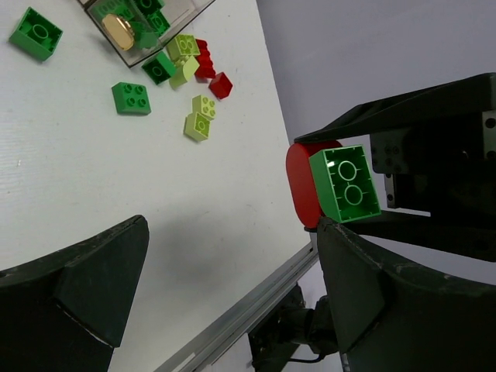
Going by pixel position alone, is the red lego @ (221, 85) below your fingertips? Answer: no
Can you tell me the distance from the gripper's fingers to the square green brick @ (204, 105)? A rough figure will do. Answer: roughly 14 inches
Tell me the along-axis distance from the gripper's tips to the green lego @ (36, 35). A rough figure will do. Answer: roughly 8 inches
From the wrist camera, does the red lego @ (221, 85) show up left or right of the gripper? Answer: left
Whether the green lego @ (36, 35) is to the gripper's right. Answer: no
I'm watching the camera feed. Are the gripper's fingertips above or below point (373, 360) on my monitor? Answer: above
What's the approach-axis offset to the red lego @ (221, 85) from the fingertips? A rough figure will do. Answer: roughly 15 inches
